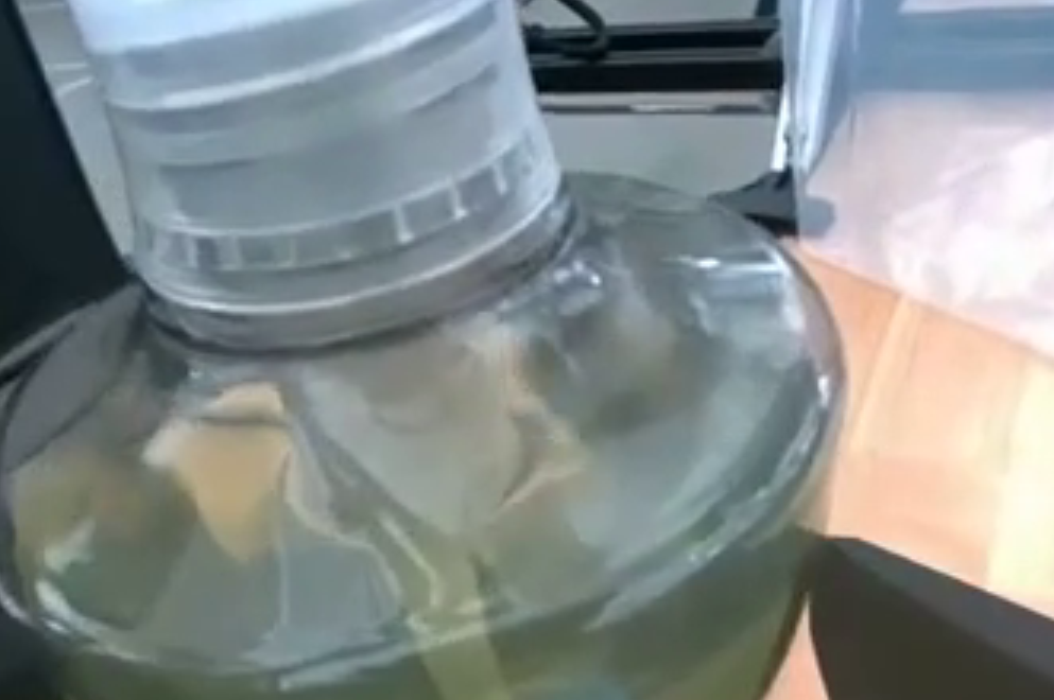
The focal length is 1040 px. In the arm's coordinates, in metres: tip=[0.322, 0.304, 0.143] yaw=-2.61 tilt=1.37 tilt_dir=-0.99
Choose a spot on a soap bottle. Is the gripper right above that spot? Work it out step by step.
Soap bottle: pixel (402, 529)
Going straight down, the gripper lands at: (492, 582)
Gap right in the image ≈ -0.006 m
Gap up in the image ≈ -0.018 m, ignoring height (the point only appears above the landing spot because of the viewpoint)
Image right, in the arm's axes = (cos(yaw), sin(yaw)) = (cos(-2.61), sin(-2.61)) = (-0.862, -0.507)
Image up, in the arm's axes = (-sin(yaw), cos(yaw)) = (0.507, -0.862)
Move = gap right × image right + gap up × image up = -0.006 × (-0.862, -0.507) + (-0.018) × (0.507, -0.862) = (-0.004, 0.019) m
Goal = tip + move = (0.322, 0.304) + (-0.004, 0.019) = (0.318, 0.323) m
Distance to move = √((-0.004)² + 0.019²) = 0.019 m
Lined up (within 0.02 m)? 0.019 < 0.02, so yes
